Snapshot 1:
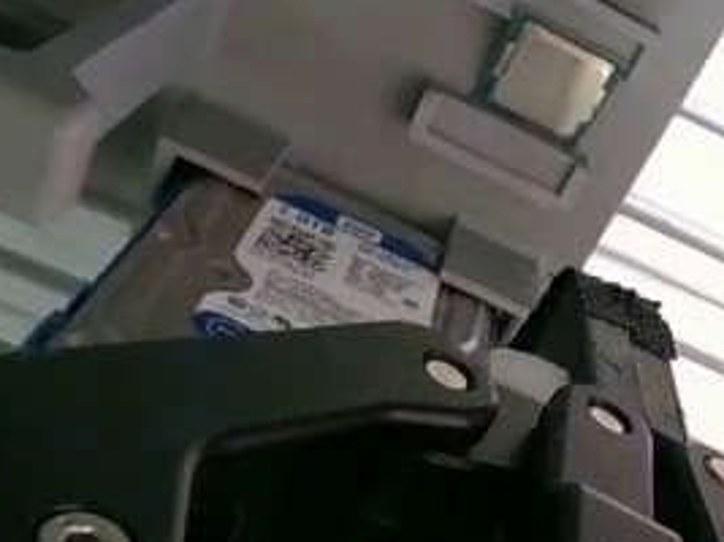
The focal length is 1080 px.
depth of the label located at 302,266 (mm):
321
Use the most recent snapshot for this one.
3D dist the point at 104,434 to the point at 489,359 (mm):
59
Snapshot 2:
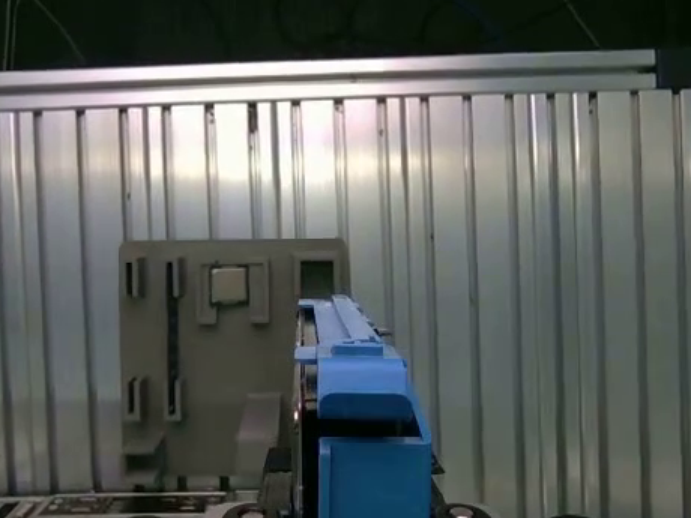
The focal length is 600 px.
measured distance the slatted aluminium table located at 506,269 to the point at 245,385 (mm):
266
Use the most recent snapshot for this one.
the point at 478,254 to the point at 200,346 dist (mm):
271
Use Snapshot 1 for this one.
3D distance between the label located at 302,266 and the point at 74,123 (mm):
99
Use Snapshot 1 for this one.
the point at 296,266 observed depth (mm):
320
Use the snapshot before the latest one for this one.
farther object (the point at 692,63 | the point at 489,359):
point at 692,63
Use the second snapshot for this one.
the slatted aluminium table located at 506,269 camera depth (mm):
570
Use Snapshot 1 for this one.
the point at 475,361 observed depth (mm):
119
